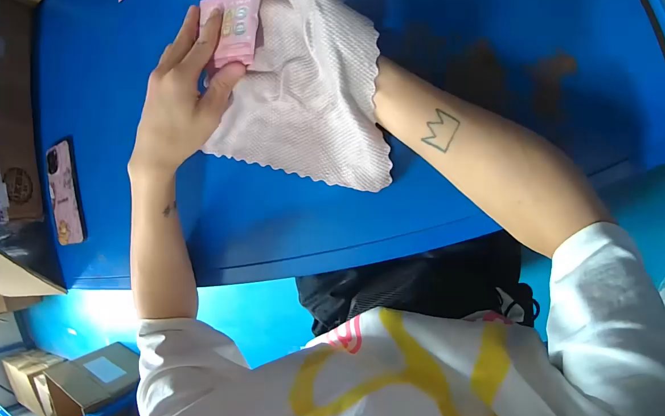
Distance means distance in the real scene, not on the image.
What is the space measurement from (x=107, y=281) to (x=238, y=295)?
114.5 centimetres

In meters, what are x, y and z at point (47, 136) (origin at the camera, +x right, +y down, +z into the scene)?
(-0.489, -0.098, 0.447)

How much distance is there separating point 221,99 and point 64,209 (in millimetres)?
372

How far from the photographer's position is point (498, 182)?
244 millimetres

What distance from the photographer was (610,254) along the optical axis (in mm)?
187

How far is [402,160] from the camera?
0.992ft

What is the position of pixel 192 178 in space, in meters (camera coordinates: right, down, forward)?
(-0.157, -0.030, 0.371)

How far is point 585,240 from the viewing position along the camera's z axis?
8.14 inches

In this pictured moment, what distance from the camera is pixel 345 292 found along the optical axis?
559mm

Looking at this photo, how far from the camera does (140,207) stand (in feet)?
0.961

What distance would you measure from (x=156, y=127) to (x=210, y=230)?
15.2 cm

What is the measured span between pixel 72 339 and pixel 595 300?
276.4cm

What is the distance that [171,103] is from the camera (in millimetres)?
255

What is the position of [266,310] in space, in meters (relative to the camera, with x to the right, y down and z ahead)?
(-0.280, 0.461, 1.482)

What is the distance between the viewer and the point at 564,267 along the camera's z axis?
22.0 centimetres

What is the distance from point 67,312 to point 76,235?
2.384 meters

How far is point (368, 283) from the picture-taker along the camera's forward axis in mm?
548
